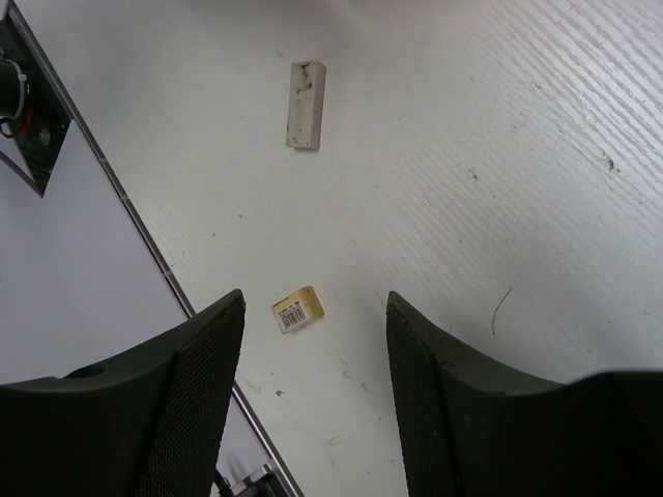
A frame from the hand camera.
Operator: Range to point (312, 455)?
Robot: 30.1 centimetres
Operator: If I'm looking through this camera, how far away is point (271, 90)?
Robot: 28.8 centimetres
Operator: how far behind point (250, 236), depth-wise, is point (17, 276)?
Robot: 25.0 centimetres
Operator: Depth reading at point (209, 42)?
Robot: 31.6 centimetres
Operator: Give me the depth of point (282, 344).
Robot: 30.6 centimetres
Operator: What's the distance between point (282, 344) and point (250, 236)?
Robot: 8.6 centimetres
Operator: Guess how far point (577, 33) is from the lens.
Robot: 18.7 centimetres
